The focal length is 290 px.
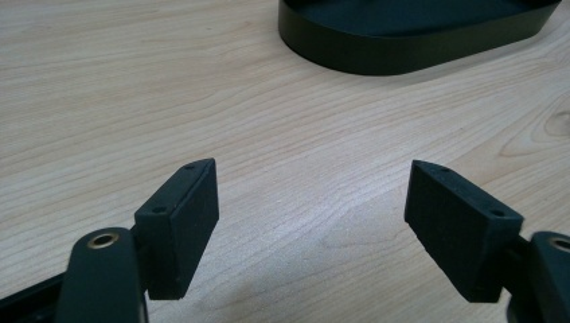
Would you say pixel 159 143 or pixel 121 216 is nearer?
pixel 121 216

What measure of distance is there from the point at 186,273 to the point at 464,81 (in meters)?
0.245

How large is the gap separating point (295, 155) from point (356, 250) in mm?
64

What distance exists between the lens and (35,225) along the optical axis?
134 millimetres

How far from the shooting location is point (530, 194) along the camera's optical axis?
0.519 ft

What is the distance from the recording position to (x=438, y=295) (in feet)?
0.400

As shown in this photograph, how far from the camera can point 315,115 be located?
19.4 cm

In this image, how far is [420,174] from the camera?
92mm

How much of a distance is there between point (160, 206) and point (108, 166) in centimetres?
11.2

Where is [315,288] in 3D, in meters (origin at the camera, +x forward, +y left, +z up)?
(0.122, -0.013, -0.054)

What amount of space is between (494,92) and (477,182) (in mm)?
100

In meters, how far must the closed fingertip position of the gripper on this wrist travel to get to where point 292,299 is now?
0.051

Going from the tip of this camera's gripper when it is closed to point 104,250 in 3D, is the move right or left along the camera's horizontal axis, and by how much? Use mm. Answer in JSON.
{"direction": "left", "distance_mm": 48}

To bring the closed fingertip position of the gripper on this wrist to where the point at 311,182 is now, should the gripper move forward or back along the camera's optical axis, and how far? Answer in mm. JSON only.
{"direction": "forward", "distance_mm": 46}

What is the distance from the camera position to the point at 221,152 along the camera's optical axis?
169mm

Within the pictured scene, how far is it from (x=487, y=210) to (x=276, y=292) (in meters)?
0.085

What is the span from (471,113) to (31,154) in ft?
0.906

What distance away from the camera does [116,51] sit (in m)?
0.234

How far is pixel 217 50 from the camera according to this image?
0.241 meters

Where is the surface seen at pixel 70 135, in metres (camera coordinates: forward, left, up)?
(0.173, 0.127, 0.015)

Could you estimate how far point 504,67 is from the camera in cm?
24.3

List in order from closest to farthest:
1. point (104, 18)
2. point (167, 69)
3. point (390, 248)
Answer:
point (390, 248), point (167, 69), point (104, 18)

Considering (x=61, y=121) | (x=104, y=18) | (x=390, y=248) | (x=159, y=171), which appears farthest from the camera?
(x=104, y=18)

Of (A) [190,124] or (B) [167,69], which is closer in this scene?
(A) [190,124]

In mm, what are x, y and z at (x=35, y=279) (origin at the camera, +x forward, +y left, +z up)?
(119, 103, -49)

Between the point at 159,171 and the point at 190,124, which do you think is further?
the point at 190,124

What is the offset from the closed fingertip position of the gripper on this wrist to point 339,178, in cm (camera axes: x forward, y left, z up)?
(4.8, -2.0, -0.3)
